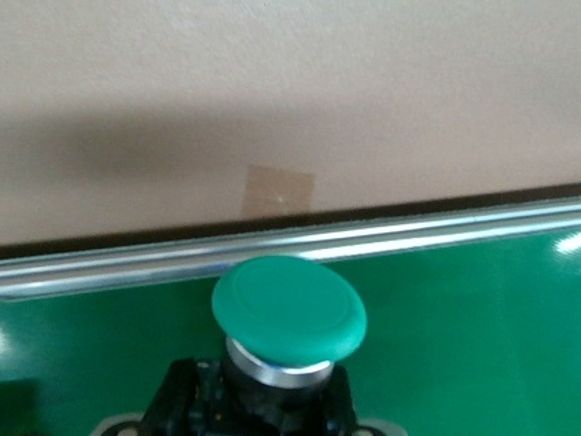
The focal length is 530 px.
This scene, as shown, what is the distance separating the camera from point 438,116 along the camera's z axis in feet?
0.751

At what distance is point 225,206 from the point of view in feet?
0.752

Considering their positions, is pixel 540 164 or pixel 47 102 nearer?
pixel 47 102

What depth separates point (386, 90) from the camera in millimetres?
223

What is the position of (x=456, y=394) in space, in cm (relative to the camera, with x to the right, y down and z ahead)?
(5.9, 6.2, 18.8)

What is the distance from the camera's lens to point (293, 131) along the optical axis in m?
0.223

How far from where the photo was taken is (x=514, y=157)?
23.9cm

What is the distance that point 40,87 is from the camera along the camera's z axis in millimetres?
205

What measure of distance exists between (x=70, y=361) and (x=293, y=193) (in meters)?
0.110

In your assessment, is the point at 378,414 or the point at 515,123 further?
the point at 515,123

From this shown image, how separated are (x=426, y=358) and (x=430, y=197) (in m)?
0.083

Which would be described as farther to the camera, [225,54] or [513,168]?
[513,168]

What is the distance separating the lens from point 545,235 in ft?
0.574

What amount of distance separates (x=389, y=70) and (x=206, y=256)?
112 millimetres

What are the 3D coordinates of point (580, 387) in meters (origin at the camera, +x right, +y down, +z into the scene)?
(0.106, 0.062, 0.194)

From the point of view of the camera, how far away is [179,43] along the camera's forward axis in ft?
0.677

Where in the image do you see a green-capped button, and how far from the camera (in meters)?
(282, 318), 0.130 meters

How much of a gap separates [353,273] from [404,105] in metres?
0.091
